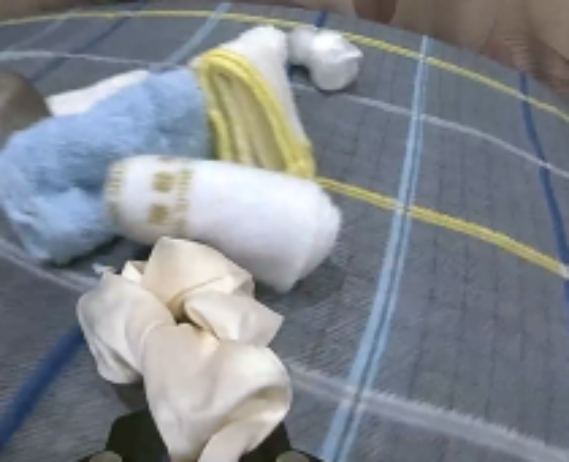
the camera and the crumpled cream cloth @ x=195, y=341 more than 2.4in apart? Yep.
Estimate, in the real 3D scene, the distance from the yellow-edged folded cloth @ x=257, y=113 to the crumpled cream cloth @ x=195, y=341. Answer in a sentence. The segment joining the yellow-edged folded cloth @ x=257, y=113 and the crumpled cream cloth @ x=195, y=341 has a length of 4.1in.
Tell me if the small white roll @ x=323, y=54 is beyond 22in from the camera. Nope.
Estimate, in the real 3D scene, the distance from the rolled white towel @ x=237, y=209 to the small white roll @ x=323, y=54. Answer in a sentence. The small white roll @ x=323, y=54 lies at a distance from the rolled white towel @ x=237, y=209 of about 7.7in.
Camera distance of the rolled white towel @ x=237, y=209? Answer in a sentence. The rolled white towel @ x=237, y=209 sits 5.6in from the camera.
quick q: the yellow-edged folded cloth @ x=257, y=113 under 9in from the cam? Yep.
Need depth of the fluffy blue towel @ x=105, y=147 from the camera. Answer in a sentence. The camera is separated from the fluffy blue towel @ x=105, y=147 by 6.5in.
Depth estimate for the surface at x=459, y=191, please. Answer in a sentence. Seen from the camera, the surface at x=459, y=191 lies at a depth of 9.2in.
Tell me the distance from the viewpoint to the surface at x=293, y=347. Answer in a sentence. The camera sees the surface at x=293, y=347 at a depth of 6.0in.
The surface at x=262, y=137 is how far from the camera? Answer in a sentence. The surface at x=262, y=137 appears at a camera distance of 6.9in.
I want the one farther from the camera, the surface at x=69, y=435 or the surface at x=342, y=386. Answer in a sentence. In this photo, of the surface at x=69, y=435 and the surface at x=342, y=386, the more distant one is the surface at x=342, y=386.
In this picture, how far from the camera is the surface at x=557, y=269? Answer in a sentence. Relative to the camera, the surface at x=557, y=269 sits at a depth of 7.8in.
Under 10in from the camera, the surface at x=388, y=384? Yep.
